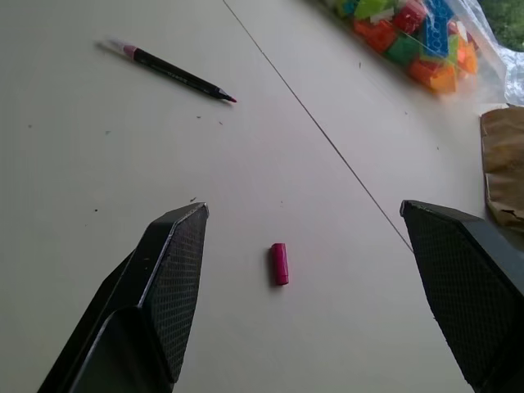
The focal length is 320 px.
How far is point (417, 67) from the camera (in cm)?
48.8
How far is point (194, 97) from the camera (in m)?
0.315
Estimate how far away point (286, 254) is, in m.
0.258
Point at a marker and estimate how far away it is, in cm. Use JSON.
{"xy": [141, 56], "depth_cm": 30.5}
